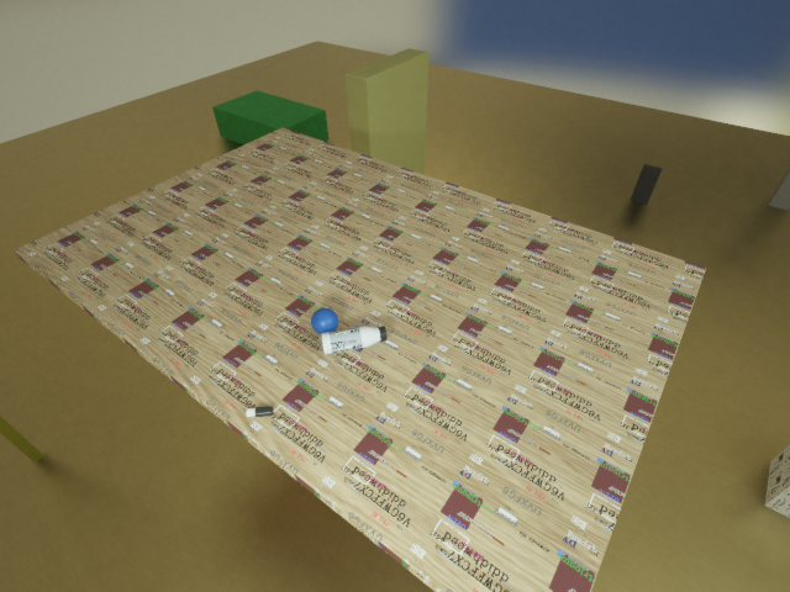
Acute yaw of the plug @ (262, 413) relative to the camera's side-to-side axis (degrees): 5
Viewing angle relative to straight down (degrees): 47
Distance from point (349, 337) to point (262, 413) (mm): 213
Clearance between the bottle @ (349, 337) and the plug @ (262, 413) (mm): 141
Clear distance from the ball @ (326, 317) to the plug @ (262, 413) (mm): 178
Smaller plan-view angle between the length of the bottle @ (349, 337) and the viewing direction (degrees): 78
